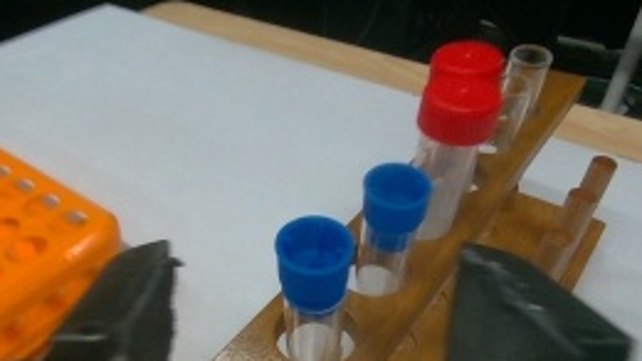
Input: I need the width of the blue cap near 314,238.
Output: about 0.5 in
